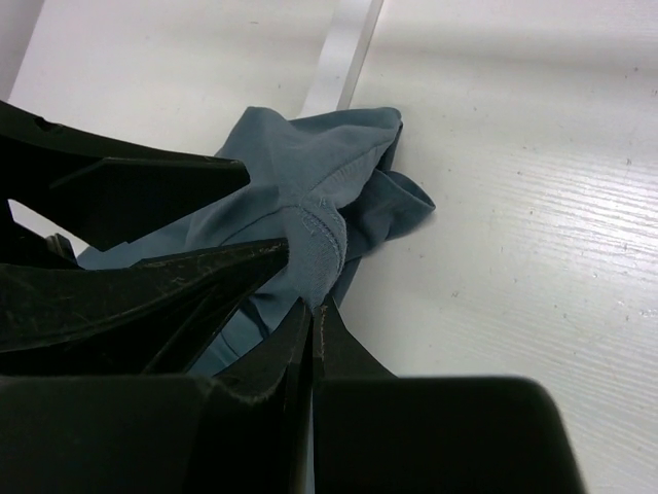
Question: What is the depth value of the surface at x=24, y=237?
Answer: about 136 millimetres

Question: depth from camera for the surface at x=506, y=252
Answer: about 265 millimetres

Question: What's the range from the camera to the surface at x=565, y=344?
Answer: about 242 millimetres

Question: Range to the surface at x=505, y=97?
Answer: about 280 millimetres

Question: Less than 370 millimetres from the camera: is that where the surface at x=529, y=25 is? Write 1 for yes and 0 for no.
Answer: 1

